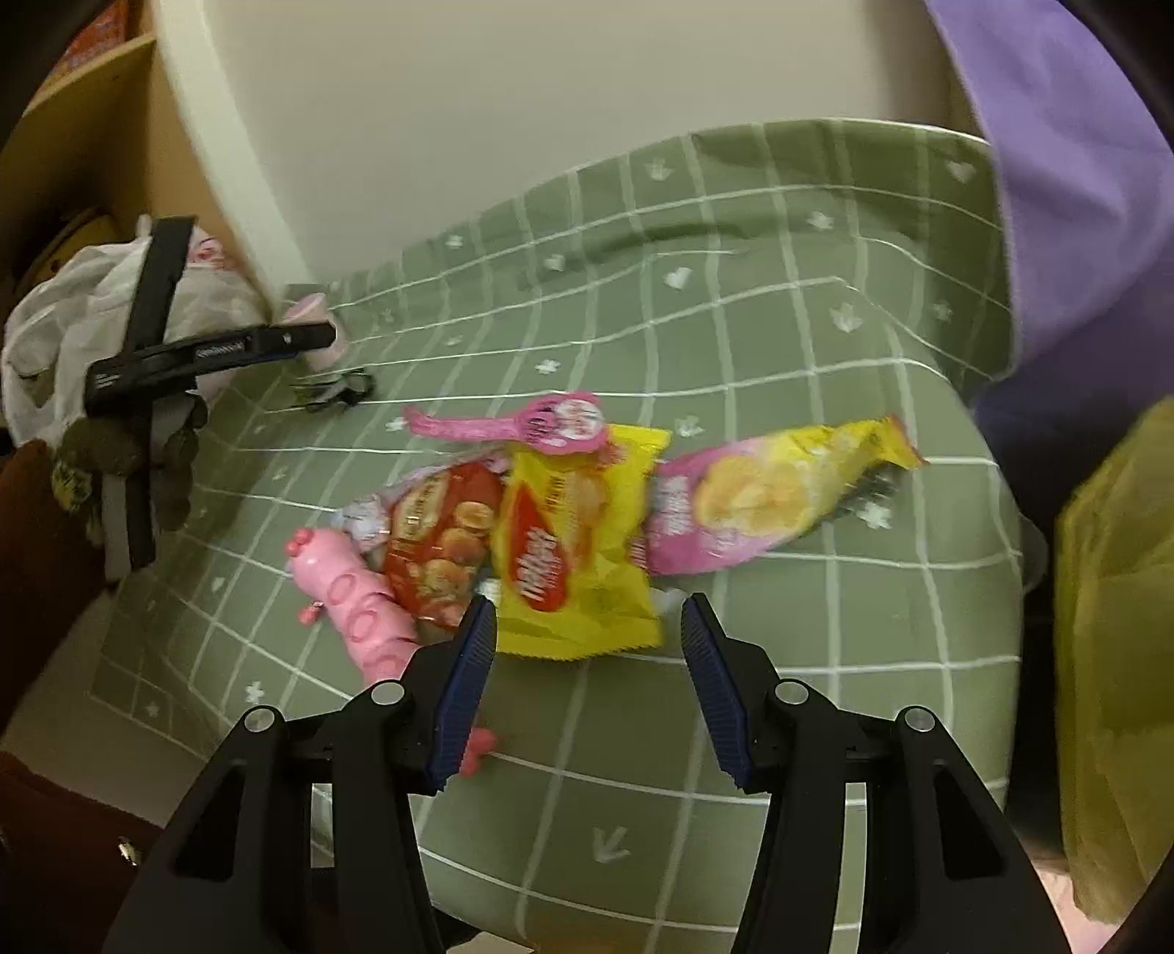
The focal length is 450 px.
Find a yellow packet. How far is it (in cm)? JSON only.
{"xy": [577, 597], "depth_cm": 16.9}
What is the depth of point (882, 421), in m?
0.170
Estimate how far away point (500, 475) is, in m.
0.215
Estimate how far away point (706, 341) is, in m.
0.237
